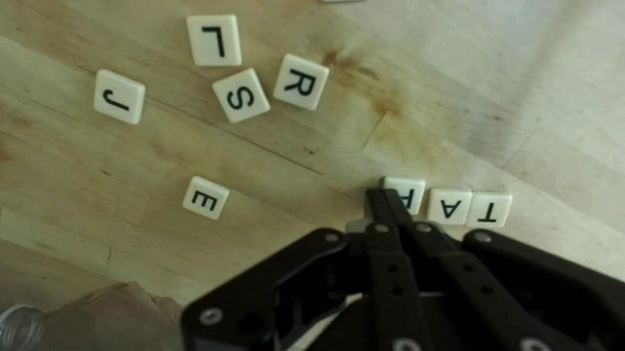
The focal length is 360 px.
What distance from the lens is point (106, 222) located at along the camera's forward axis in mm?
191

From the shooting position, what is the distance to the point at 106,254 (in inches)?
7.97

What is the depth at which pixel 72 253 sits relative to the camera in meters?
0.203

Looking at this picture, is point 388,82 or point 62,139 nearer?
point 388,82

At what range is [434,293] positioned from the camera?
0.100 metres

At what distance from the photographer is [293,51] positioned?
0.471ft

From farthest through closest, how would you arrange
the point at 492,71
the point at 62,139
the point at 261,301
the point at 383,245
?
the point at 62,139, the point at 492,71, the point at 383,245, the point at 261,301

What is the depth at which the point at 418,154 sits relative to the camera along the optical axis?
0.534ft

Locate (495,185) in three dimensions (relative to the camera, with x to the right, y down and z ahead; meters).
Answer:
(0.085, 0.004, 0.169)

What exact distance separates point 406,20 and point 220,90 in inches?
3.08

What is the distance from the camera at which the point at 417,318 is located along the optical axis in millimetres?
76

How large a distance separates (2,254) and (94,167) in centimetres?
9.4

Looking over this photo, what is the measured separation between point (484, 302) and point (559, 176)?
11.4 cm

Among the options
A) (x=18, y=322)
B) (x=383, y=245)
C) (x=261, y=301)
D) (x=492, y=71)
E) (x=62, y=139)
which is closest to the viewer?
(x=261, y=301)

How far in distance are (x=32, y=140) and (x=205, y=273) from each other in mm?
107

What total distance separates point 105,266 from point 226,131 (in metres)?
0.118

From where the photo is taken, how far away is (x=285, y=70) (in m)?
0.143

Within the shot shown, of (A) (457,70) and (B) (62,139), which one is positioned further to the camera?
(B) (62,139)

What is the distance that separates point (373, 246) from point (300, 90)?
0.232ft

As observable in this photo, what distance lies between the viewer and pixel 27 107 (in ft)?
0.528

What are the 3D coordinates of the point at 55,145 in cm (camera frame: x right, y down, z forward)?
(-12.3, -1.5, 17.0)

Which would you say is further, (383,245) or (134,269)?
(134,269)

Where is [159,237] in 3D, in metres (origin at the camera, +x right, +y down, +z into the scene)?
(-0.084, 0.033, 0.194)
